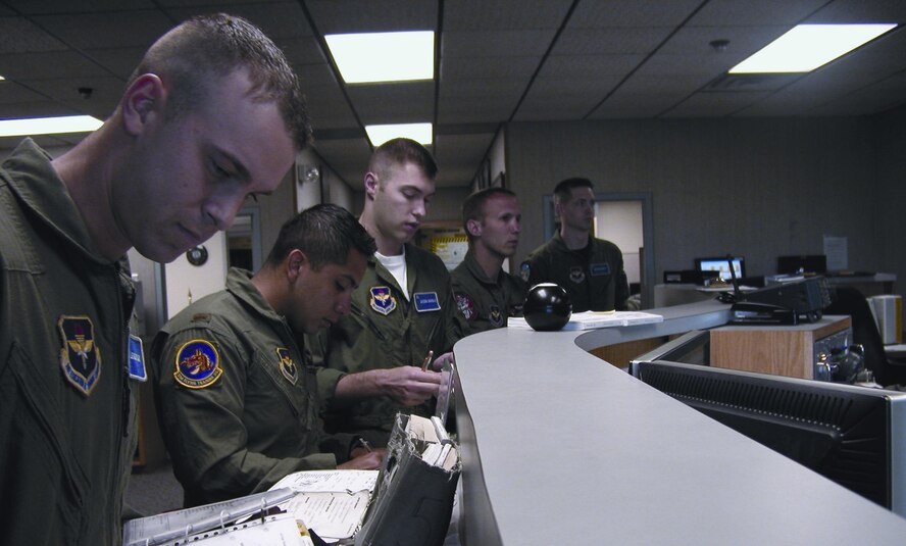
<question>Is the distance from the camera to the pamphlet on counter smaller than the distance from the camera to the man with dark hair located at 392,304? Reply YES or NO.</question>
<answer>YES.</answer>
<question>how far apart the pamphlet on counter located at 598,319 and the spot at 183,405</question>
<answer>Around 0.92 meters.</answer>
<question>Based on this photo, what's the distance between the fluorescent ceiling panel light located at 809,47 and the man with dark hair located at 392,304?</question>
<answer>Around 3.19 meters.</answer>
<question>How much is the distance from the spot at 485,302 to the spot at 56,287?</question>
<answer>Around 1.85 meters.</answer>
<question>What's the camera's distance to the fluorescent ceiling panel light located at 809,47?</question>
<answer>Around 4.21 meters.</answer>
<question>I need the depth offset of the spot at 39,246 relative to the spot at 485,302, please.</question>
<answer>Around -1.72 meters.</answer>
